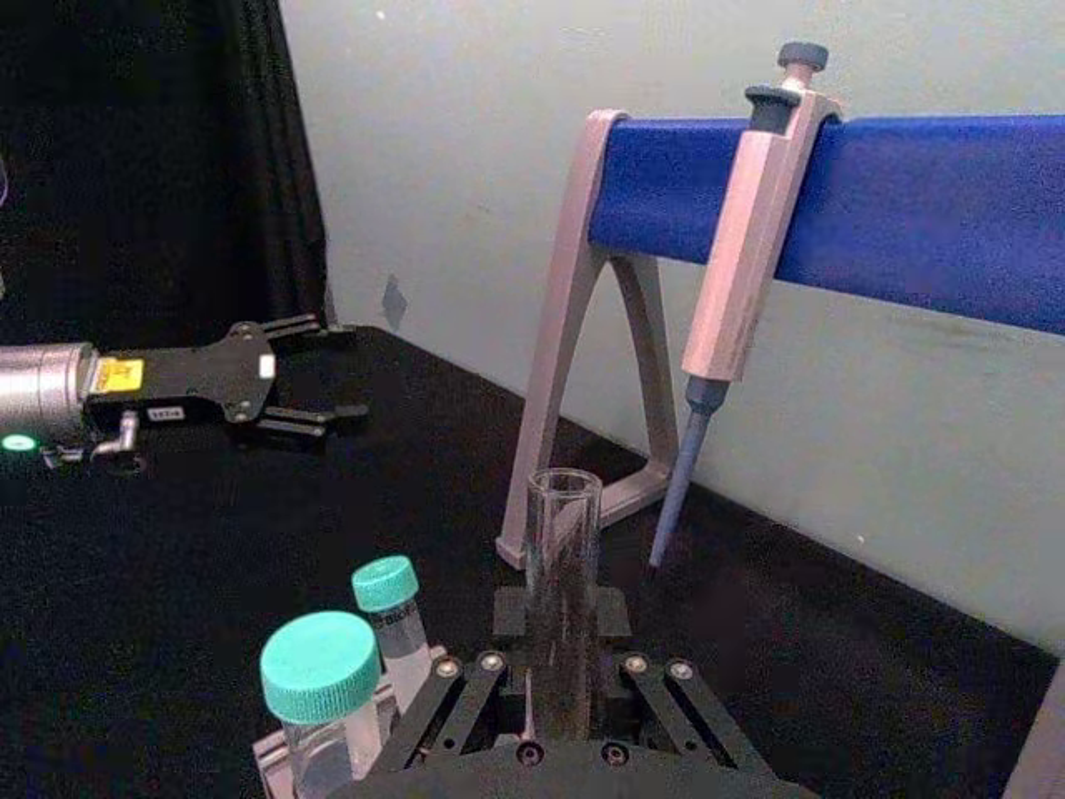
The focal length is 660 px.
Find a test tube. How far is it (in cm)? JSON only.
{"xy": [320, 665], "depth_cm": 19.0}
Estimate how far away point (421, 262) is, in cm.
77.7
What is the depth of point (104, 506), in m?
0.505
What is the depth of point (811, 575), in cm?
40.9
